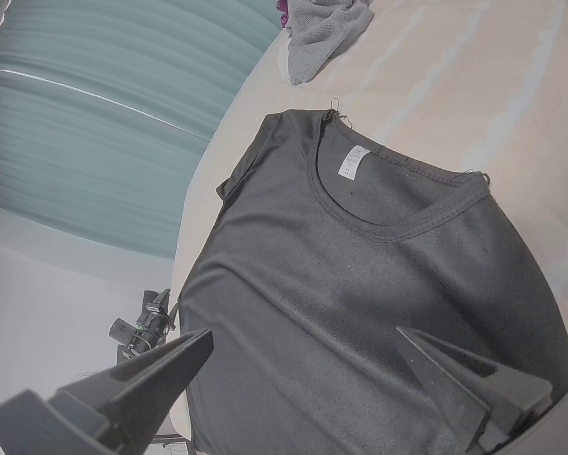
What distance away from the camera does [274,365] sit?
169mm

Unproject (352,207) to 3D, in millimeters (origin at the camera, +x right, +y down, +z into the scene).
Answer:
(54, -16, 152)

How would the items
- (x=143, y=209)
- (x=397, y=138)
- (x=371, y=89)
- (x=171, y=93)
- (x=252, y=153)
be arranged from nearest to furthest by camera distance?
(x=397, y=138) < (x=371, y=89) < (x=252, y=153) < (x=171, y=93) < (x=143, y=209)

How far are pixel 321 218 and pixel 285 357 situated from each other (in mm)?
133

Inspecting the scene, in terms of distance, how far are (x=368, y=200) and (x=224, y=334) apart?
26.7cm

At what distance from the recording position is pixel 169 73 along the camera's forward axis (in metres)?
1.06

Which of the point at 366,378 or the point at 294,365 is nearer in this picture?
the point at 366,378

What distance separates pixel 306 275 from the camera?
172mm

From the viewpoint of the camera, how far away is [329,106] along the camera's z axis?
0.22 m

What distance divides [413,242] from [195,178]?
4.364 ft

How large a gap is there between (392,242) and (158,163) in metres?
1.90

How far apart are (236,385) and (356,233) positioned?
0.24 meters

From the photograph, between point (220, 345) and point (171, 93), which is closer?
point (220, 345)

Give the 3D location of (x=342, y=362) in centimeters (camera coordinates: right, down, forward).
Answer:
(3.9, 9.3, 11.6)

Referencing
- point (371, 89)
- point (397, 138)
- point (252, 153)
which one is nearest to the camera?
point (397, 138)

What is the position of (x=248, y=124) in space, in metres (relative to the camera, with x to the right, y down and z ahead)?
(-0.098, -0.280, 0.505)

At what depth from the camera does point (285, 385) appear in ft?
0.49

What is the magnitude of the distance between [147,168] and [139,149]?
0.606 feet

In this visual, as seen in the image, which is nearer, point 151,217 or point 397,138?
point 397,138

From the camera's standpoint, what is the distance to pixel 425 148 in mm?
114

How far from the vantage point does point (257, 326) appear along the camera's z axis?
0.21 m

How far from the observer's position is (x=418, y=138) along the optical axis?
120 mm

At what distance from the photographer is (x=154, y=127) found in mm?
1297
